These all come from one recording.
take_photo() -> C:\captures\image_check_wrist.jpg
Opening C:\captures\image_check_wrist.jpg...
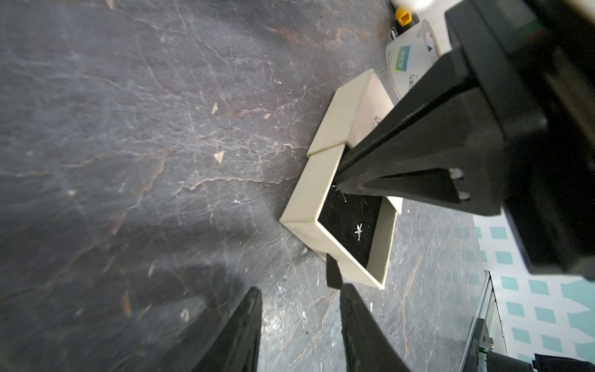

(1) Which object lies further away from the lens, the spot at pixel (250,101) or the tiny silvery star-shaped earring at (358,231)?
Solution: the tiny silvery star-shaped earring at (358,231)
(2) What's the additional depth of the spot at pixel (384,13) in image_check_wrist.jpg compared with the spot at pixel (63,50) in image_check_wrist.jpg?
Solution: 246 mm
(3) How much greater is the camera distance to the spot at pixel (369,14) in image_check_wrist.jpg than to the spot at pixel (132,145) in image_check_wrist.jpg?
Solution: 198 mm
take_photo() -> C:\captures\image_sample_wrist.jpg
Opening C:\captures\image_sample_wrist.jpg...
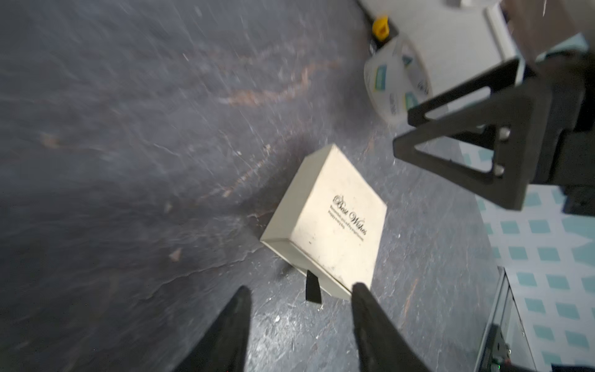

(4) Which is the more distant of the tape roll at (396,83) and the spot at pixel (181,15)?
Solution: the tape roll at (396,83)
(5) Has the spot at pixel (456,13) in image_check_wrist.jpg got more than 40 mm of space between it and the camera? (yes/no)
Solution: yes
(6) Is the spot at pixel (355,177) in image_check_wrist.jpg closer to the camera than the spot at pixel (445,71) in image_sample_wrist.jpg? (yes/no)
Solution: yes
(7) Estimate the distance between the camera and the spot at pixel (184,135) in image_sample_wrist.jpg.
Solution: 128 mm
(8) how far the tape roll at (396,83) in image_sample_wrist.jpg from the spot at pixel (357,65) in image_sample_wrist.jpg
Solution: 59 mm
